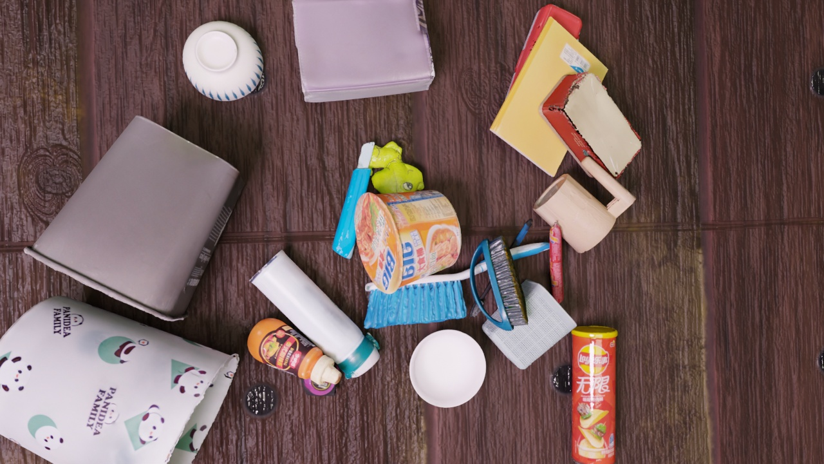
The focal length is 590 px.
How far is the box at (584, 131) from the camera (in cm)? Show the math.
Edges: (559, 82), (623, 170)
Actual span across the view ≈ 17.3 cm
Apparent span = √((623 − 559)² + (170 − 82)²) = 109 px
Depth = focal length × actual span / apparent span = 590 × 17.3 / 109 = 93.6 cm
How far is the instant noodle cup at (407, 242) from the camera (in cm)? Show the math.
Edges: (355, 241), (461, 241)
Actual span across the view ≈ 15.7 cm
Apparent span = 461 − 355 = 106 px
Depth = focal length × actual span / apparent span = 590 × 15.7 / 106 = 87.4 cm
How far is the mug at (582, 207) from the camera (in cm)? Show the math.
Edges: (617, 181), (562, 238)
Actual span across the view ≈ 12.6 cm
Apparent span = √((617 − 562)² + (238 − 181)²) = 79 px
Depth = focal length × actual span / apparent span = 590 × 12.6 / 79 = 94.1 cm
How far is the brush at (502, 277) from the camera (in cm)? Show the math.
Edges: (483, 239), (510, 330)
Actual span across the view ≈ 14.2 cm
Apparent span = √((510 − 483)² + (330 − 239)²) = 95 px
Depth = focal length × actual span / apparent span = 590 × 14.2 / 95 = 88.2 cm
